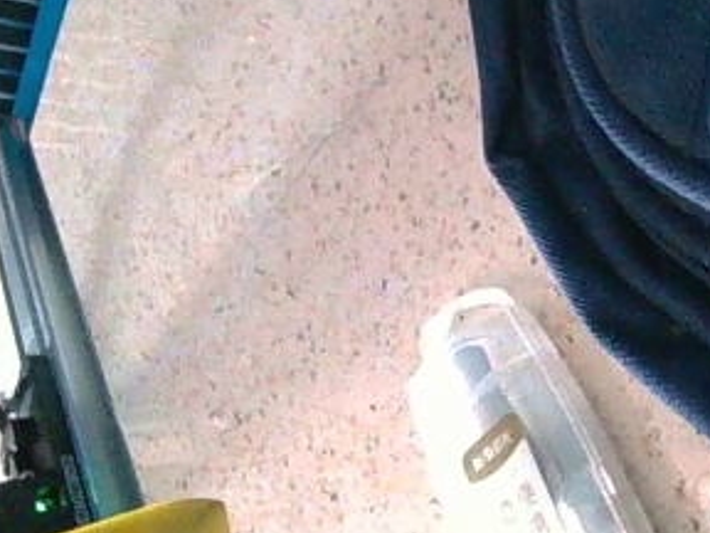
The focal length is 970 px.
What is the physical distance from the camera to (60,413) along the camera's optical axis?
1.681 feet

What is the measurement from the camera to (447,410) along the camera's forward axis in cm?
25.3

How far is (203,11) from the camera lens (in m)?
0.405

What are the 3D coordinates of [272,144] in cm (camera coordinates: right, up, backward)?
(-2.8, 4.4, -34.8)

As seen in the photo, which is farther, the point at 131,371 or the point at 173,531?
the point at 131,371

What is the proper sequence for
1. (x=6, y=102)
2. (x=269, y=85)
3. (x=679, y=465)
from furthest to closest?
(x=6, y=102) > (x=269, y=85) > (x=679, y=465)

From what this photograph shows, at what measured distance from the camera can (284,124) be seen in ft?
1.121

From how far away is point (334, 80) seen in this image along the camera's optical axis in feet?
1.029

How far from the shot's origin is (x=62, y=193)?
55.3 centimetres

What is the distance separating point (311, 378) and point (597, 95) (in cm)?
20.3

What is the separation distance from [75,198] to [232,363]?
8.30 inches

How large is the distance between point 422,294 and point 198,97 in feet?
0.582

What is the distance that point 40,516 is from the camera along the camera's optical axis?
473mm

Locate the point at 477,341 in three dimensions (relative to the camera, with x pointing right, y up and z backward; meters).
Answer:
(0.031, -0.019, -0.247)

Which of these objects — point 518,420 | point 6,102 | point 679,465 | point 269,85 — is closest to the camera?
point 679,465

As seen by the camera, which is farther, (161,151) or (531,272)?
(161,151)

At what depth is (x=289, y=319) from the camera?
33.1 centimetres

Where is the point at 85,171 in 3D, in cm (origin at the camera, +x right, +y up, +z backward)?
(-13.7, 5.0, -52.3)

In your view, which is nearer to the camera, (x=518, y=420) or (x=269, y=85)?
(x=518, y=420)

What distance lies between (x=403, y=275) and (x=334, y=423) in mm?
57

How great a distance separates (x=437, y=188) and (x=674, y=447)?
102mm

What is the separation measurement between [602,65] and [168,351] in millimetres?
315

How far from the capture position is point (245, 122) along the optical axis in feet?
1.208
